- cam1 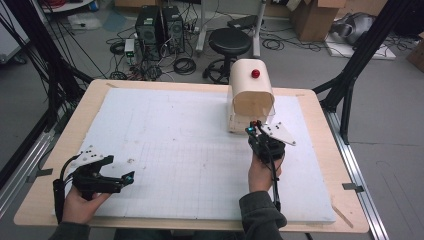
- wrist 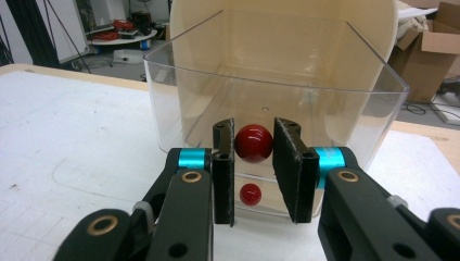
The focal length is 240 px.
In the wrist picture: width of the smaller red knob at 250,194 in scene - 16 millimeters.
